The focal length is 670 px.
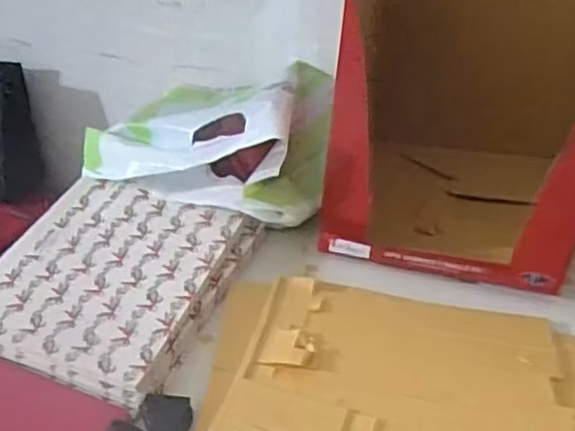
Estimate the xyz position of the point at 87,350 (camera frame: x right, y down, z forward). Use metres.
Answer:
(-0.157, 0.107, 0.508)

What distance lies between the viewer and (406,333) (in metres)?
0.581

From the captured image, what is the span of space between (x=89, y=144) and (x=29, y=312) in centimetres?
23.0

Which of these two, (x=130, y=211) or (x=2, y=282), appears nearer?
(x=2, y=282)

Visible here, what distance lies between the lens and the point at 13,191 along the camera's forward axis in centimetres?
96.2

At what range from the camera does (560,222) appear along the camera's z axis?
0.591 m

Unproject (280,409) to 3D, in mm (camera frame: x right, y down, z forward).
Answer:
(-6, 147, 508)

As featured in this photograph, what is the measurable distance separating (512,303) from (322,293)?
0.154 m

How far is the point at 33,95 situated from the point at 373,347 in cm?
69.6

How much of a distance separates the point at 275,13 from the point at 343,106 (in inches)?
11.81

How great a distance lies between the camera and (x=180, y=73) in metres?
0.933

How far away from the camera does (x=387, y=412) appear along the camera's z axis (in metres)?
0.512

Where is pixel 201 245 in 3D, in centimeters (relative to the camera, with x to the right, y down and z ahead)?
(-8.2, 2.8, 63.1)

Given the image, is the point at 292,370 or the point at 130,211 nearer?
the point at 292,370

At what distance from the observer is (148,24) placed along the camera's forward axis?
91.6 cm

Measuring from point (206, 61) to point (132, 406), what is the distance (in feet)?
1.804

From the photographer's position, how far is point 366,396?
52.2cm

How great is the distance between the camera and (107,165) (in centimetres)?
68.9

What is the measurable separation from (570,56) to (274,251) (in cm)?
35.9

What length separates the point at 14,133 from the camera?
0.947m
